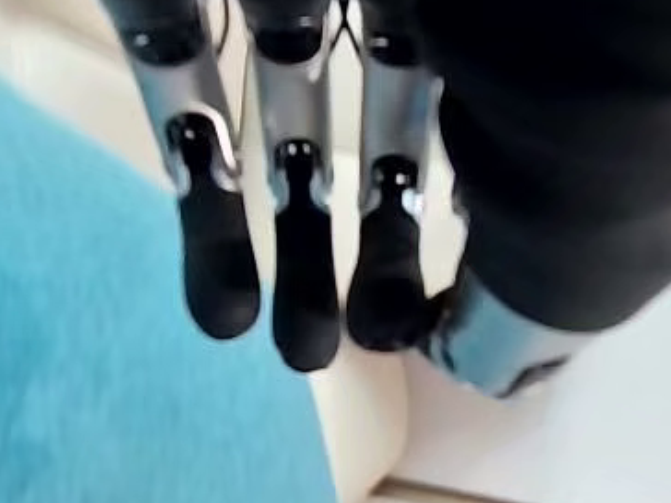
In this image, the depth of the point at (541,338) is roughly 7 centimetres.
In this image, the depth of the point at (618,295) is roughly 7 centimetres.
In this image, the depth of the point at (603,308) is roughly 7 centimetres.
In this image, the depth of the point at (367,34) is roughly 11 centimetres.
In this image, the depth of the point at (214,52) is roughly 11 centimetres.
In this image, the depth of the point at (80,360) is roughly 13 centimetres.
